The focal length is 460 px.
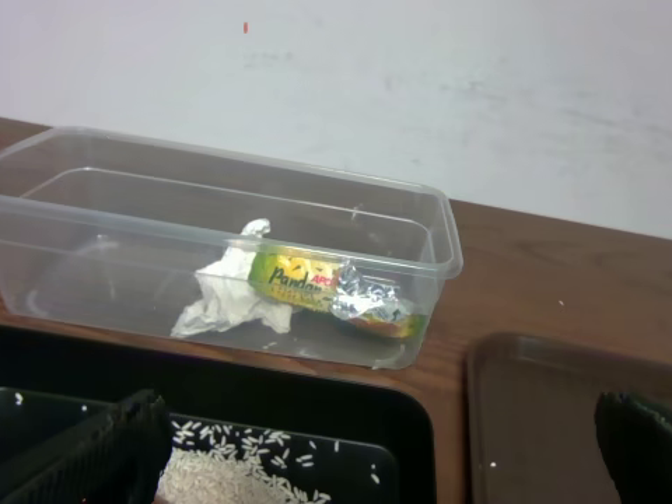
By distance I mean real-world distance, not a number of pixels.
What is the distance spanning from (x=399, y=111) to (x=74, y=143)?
0.352 meters

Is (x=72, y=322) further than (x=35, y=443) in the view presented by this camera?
Yes

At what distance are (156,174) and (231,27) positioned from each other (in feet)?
0.820

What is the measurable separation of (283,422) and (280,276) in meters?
0.088

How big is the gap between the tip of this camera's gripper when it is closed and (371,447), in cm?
19.8

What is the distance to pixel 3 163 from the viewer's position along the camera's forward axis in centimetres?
32.9

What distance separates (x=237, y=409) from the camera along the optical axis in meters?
0.276

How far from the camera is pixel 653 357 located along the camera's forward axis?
375 millimetres

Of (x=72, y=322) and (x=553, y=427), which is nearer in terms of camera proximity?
(x=553, y=427)

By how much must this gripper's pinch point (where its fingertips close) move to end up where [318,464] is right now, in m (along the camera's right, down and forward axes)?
(-0.018, 0.087, 0.165)

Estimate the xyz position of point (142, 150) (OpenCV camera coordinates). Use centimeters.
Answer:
(-15.8, -8.3, 38.9)

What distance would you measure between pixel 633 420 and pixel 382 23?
0.533 metres

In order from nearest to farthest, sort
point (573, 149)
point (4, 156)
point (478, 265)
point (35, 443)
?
point (35, 443)
point (4, 156)
point (478, 265)
point (573, 149)

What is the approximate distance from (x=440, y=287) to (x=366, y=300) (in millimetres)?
48

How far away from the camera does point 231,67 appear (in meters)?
0.570

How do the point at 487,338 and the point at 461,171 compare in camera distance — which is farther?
the point at 461,171

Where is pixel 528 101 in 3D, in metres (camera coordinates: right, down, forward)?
(0.237, -0.186, 0.538)

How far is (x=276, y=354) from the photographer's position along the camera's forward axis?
1.087 feet

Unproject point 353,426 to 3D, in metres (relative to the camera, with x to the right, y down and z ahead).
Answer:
(0.011, 0.104, 0.272)

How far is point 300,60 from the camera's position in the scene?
555 millimetres

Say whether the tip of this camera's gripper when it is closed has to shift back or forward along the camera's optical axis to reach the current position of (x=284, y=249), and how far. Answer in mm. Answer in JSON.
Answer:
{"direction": "forward", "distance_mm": 184}

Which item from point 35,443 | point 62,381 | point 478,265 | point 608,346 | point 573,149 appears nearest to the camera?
point 35,443

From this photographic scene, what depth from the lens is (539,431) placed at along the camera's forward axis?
0.293m

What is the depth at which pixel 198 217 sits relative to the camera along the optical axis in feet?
1.360

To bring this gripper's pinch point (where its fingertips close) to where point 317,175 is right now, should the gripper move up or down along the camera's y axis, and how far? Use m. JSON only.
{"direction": "up", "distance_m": 0.097}

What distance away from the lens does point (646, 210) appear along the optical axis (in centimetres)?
58.2

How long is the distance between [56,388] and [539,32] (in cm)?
56.2
